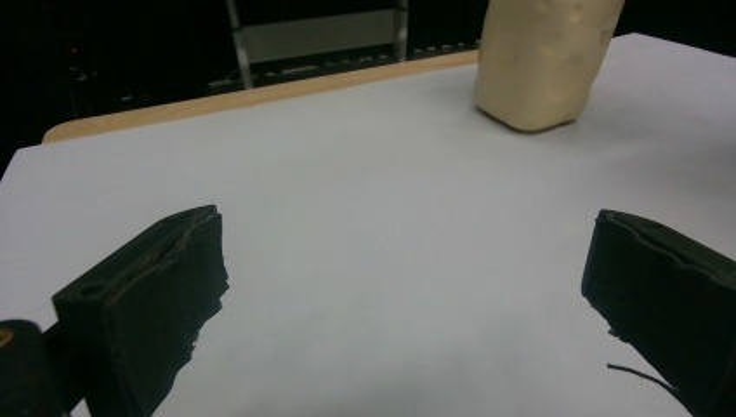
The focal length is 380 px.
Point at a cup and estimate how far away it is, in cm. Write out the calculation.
Location: (542, 59)
Edges: (478, 66), (599, 66)
Apparent span = 599 − 478 = 121 px
Actual span ≈ 9.7 cm
Depth = focal length × actual span / apparent span = 380 × 9.7 / 121 = 30.5 cm
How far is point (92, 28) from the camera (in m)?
1.429
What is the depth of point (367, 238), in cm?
23.2
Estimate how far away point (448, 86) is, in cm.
42.3
